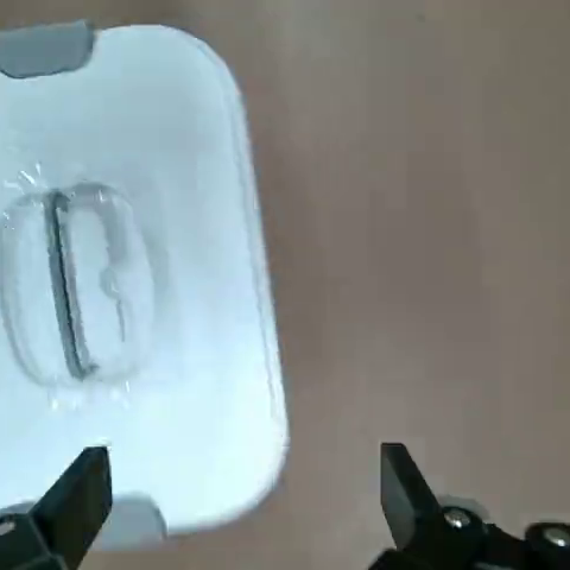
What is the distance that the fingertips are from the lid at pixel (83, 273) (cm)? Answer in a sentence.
The lid at pixel (83, 273) is 18.0 cm away.
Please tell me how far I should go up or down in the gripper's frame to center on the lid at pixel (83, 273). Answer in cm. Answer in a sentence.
Move the gripper 4.8 cm up.
